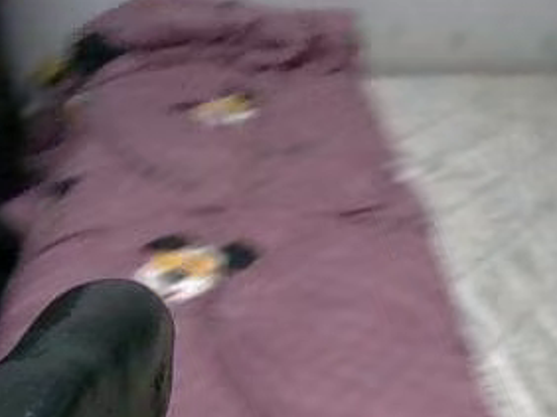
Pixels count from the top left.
Next, the distance between the surface at (x=99, y=404) and the surface at (x=283, y=44). Looks like 1335 millimetres.
How far away does the surface at (x=283, y=44) sit from the point where this was shot? Looks like 1380 millimetres.
How far does the camera sit from the surface at (x=269, y=66)? Depth: 1375 millimetres.
Measure how far the surface at (x=180, y=111) and the surface at (x=107, y=248) are from each other. Looks like 397 millimetres.
Does the surface at (x=218, y=226) lie farther from the camera than the surface at (x=180, y=111)? nope
